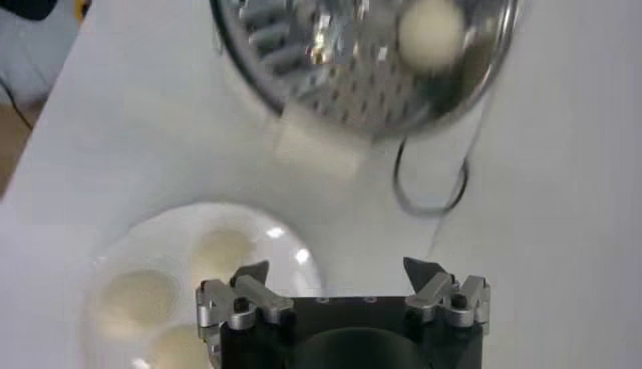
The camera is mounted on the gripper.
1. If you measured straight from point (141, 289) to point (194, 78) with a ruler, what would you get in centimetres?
28.3 cm
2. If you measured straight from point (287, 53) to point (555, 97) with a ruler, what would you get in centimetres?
49.7 cm
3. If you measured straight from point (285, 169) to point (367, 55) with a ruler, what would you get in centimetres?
20.4 cm
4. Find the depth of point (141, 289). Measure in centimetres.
42.7 cm
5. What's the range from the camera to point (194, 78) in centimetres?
43.1 cm
